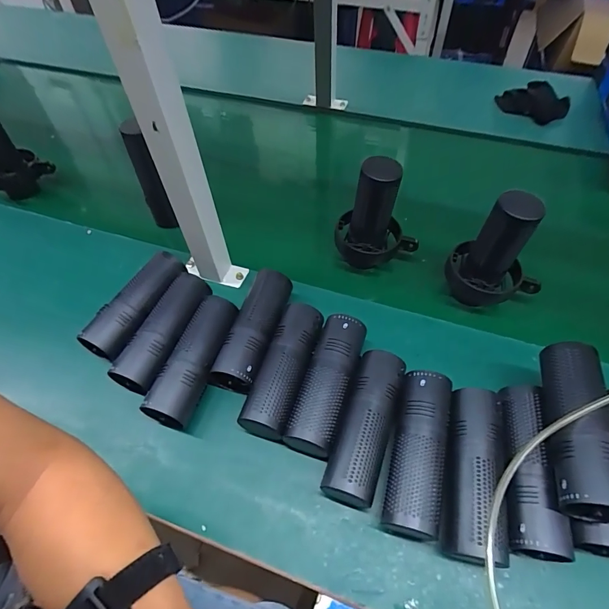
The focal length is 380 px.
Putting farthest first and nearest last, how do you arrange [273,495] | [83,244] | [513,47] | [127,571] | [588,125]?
[513,47] → [588,125] → [83,244] → [273,495] → [127,571]

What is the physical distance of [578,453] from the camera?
1.101 feet

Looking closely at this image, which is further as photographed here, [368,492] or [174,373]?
[174,373]

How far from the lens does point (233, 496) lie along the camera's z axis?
414mm

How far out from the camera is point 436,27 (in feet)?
5.544

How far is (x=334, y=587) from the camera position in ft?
1.175

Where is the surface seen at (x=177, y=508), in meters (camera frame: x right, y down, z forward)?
(-0.135, 0.219, 0.407)

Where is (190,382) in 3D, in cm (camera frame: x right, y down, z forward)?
(-13.1, 9.1, 44.2)

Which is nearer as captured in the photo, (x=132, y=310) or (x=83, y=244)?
(x=132, y=310)

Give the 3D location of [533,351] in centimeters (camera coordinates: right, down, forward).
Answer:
(30.1, 6.2, 49.8)

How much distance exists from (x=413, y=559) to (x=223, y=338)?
31.5 centimetres

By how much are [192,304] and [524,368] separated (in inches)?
17.42

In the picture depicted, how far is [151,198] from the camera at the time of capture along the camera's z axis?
2.093 feet

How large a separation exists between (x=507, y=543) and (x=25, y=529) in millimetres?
391

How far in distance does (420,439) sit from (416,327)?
0.179m

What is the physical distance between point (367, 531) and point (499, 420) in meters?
0.180

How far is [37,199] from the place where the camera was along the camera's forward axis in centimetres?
76.0

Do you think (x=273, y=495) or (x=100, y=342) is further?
(x=100, y=342)

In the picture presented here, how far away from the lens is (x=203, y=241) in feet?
1.748

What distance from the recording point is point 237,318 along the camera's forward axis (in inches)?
18.99

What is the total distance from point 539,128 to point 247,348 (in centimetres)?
87.0

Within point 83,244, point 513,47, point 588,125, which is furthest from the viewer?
point 513,47

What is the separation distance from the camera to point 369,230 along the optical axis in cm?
57.4
